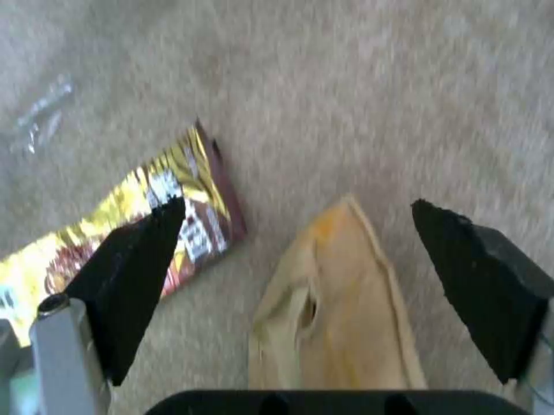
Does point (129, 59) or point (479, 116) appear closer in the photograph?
point (479, 116)

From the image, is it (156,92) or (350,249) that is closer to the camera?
(350,249)

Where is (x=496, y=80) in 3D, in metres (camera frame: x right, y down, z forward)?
(0.157, -0.069, 0.199)

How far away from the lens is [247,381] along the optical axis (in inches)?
6.92

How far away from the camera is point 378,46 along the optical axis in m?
0.225

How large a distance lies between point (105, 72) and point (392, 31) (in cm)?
26.7

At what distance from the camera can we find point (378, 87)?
0.214 metres

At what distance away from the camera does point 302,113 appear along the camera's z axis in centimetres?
22.1

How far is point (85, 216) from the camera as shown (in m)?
0.232

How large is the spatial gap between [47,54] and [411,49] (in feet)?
1.180

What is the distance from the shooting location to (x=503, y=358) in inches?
3.20

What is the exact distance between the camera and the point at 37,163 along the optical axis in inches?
10.15

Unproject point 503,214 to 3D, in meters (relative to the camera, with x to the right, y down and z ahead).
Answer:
(0.141, 0.003, 0.174)

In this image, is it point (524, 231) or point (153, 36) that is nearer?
point (524, 231)

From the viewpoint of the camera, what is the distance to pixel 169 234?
10.8cm

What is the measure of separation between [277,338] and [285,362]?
1.1 centimetres

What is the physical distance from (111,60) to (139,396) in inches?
9.28
